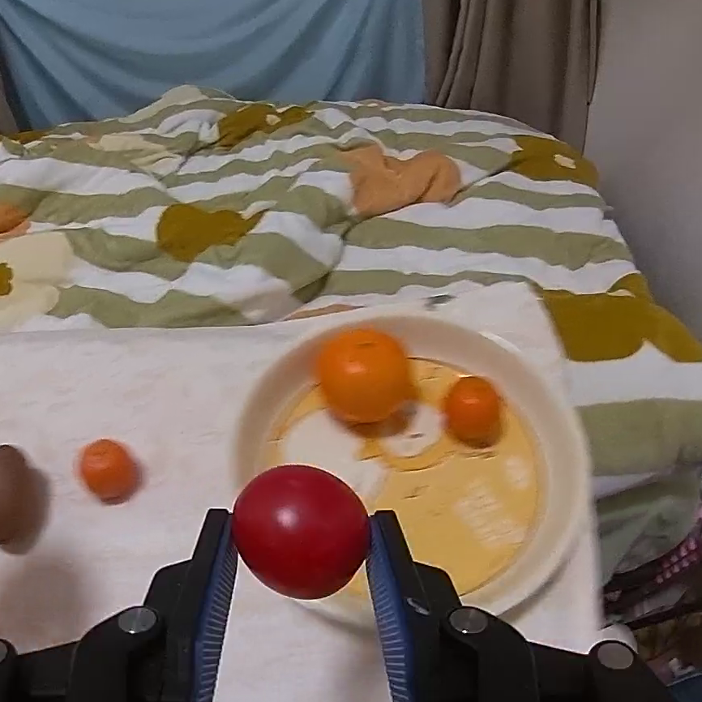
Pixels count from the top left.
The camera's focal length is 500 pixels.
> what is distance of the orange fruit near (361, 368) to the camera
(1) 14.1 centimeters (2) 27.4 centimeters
2
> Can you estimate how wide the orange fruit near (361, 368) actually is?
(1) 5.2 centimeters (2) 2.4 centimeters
1
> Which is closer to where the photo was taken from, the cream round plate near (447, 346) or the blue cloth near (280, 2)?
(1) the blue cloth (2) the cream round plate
2
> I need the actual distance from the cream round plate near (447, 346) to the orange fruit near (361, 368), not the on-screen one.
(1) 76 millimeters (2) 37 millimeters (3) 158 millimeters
1
